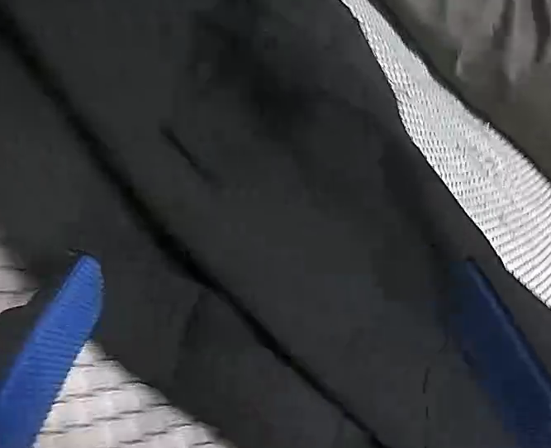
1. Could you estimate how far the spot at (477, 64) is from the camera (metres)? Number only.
0.550
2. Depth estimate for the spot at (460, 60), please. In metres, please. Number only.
0.550
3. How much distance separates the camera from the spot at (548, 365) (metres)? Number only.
0.074
